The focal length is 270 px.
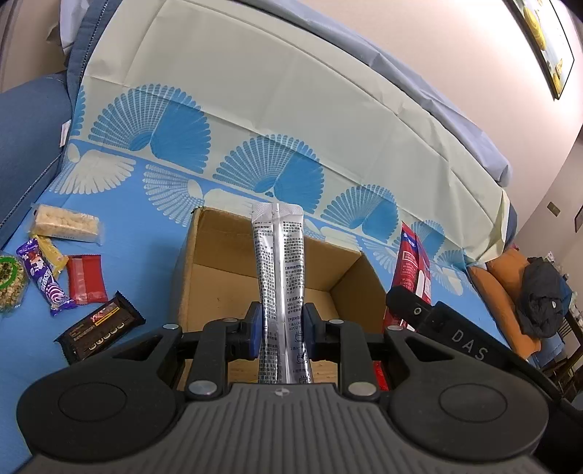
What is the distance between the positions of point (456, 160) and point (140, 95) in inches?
36.87

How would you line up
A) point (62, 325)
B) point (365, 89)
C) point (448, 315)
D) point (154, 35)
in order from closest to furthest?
point (448, 315) → point (62, 325) → point (154, 35) → point (365, 89)

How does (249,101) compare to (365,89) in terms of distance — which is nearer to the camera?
(249,101)

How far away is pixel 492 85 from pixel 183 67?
44.12 inches

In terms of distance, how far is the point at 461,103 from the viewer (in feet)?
2.44

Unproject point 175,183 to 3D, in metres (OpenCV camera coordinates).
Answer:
(-0.231, -0.129, 0.535)

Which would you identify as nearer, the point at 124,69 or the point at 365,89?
the point at 124,69

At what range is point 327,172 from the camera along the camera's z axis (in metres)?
0.66

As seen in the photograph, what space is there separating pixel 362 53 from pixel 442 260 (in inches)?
33.13

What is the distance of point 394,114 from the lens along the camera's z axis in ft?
2.04

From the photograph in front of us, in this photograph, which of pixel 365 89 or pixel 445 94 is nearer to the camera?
pixel 365 89

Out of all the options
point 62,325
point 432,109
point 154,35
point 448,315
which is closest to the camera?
point 448,315

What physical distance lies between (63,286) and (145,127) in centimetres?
36.1

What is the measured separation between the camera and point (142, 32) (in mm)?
362

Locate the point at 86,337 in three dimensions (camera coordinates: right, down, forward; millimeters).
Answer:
(-227, 107, 235)

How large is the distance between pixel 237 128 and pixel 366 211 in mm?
428

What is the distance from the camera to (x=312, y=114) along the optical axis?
0.57 m

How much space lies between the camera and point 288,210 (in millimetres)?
197

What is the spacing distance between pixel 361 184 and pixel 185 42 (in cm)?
55.8

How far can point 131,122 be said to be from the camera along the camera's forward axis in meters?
0.45

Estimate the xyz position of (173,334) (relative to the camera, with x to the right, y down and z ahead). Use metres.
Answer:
(-0.040, 0.032, 0.088)

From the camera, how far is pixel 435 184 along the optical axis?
775 millimetres

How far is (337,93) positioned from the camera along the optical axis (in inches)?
22.00
